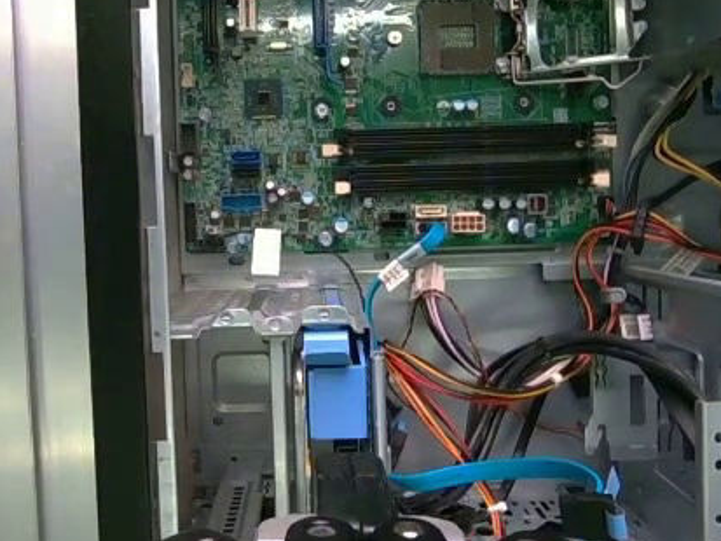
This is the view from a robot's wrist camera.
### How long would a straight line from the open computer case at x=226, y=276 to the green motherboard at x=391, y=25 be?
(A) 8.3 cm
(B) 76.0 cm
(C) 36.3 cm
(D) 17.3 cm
D

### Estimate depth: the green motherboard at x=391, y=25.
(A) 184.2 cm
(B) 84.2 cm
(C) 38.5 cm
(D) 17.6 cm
C

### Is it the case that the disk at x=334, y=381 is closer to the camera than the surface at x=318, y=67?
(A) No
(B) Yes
B

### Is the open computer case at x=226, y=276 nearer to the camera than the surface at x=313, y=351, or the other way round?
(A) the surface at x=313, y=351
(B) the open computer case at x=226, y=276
A

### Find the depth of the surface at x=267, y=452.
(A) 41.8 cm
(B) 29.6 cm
A

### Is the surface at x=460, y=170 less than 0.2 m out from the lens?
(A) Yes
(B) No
B

